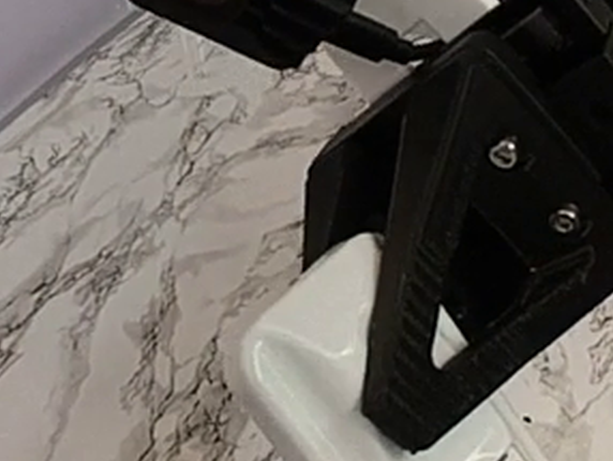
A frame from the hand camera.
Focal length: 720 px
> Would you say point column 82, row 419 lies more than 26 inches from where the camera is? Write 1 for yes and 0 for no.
0
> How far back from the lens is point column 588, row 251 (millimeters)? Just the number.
154
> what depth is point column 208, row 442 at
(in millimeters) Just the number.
426
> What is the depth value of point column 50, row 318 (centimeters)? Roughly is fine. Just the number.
51
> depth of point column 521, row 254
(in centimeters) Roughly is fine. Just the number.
16
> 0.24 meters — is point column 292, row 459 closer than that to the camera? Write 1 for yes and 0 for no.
1
